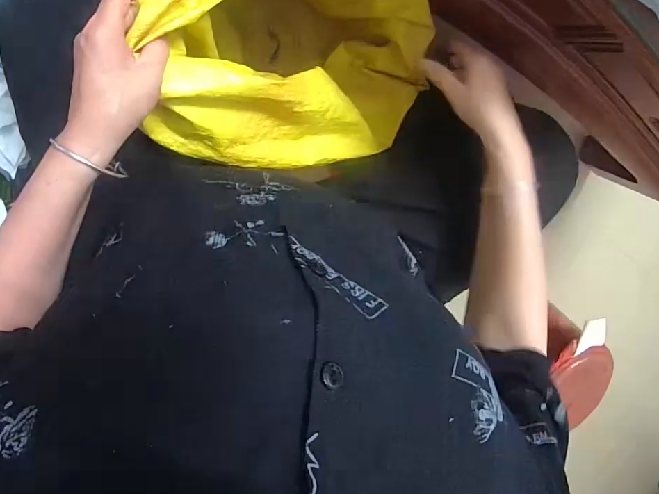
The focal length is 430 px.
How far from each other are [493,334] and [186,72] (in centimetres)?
34.4

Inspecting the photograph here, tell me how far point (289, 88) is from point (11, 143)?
1.347 feet

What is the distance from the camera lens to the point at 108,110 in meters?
0.244

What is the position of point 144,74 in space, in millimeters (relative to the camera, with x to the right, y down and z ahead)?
(-123, -119, 255)

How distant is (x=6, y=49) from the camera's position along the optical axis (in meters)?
0.274

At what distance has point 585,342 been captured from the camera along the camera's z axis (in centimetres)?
70.3

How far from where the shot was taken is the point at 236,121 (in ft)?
1.177

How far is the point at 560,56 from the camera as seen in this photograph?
48.6cm

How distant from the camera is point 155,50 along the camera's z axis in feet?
0.884

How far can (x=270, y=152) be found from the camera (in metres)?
0.411

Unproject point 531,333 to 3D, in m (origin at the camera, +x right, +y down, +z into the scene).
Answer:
(0.188, 0.079, 0.355)

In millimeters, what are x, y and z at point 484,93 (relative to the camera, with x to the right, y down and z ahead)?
(156, -145, 379)

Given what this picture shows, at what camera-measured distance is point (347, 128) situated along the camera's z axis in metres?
0.455

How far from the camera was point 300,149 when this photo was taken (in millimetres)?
449
